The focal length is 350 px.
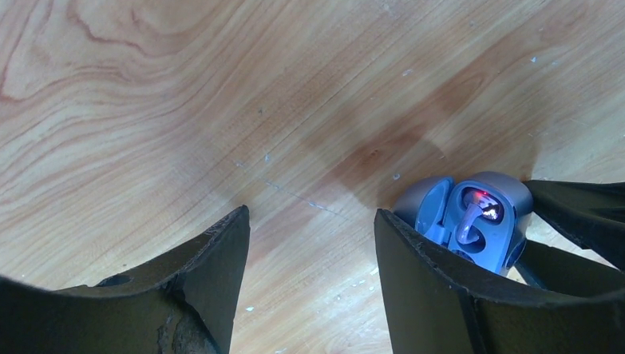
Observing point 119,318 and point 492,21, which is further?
point 492,21

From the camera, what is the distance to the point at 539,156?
0.152 m

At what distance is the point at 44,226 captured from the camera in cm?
14.8

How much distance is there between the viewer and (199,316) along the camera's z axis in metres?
0.083

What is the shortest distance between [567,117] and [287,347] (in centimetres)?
18.3

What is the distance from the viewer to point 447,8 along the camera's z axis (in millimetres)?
120

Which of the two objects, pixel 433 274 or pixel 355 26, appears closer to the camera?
pixel 433 274

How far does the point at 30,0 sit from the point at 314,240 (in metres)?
0.136

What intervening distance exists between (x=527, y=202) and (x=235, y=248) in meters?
0.112

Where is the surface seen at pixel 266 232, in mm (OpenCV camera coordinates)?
(-21, 25, 159)

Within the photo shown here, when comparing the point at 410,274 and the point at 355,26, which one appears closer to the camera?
the point at 410,274

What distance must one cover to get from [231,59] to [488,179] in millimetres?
108

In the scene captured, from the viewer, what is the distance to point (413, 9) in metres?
0.119

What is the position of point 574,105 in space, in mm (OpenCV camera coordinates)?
(109, -30, 142)

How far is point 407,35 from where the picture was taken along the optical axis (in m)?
0.123

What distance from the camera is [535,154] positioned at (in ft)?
0.497

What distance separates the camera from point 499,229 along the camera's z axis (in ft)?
0.423

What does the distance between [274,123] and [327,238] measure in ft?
0.204

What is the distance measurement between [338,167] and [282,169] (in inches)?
0.93

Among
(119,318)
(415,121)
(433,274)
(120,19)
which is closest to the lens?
(119,318)

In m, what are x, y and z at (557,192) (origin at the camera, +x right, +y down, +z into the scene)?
(0.097, 0.006, 0.135)

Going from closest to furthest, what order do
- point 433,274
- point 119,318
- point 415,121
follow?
point 119,318 < point 433,274 < point 415,121

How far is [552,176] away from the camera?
158 mm
